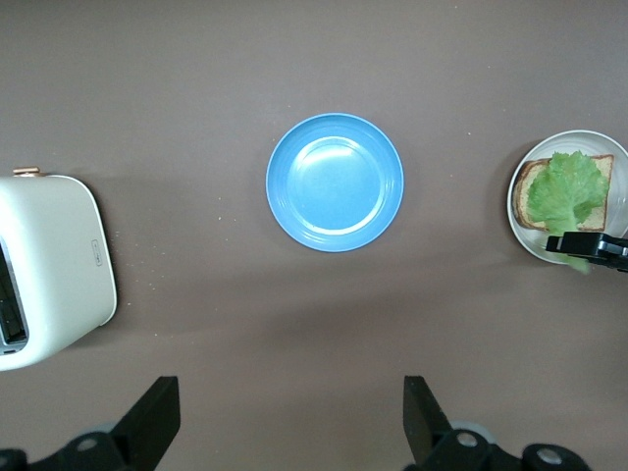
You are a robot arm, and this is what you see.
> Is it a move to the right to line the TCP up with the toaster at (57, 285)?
No.
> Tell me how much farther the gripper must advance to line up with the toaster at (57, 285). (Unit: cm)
~28 cm.
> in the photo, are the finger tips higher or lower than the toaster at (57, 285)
Lower.
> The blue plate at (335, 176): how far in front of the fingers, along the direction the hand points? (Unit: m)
~0.41 m.
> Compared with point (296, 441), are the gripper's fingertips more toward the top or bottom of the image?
Top.
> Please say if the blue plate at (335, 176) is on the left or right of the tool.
Right.
